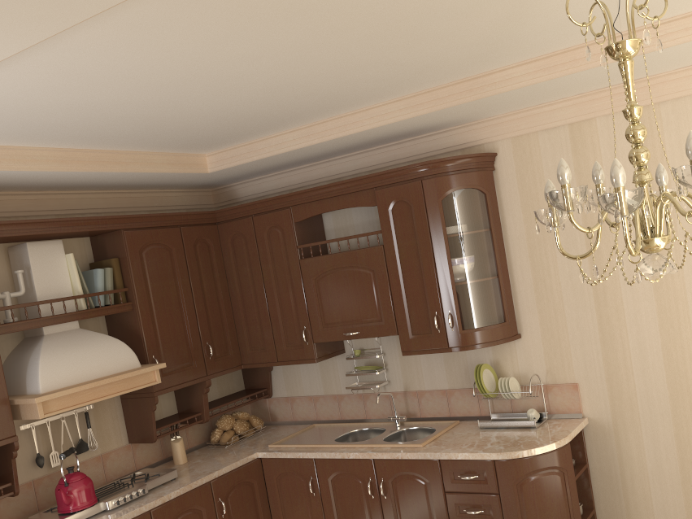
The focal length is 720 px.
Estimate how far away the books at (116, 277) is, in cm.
406.6
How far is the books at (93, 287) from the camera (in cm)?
397.0
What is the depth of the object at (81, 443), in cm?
392.4
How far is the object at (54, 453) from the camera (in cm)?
377.8
